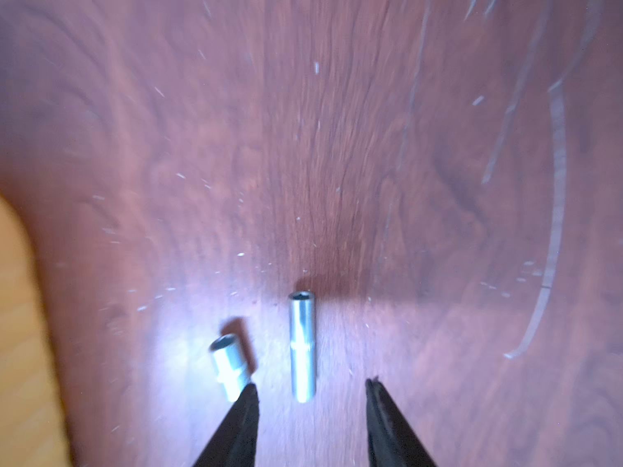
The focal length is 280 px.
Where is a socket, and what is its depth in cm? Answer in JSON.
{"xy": [302, 346], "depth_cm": 12.5}
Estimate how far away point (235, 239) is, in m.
0.12
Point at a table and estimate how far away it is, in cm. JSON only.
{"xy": [448, 214], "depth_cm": 12.1}
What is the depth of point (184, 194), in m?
0.12
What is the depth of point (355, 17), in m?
0.11
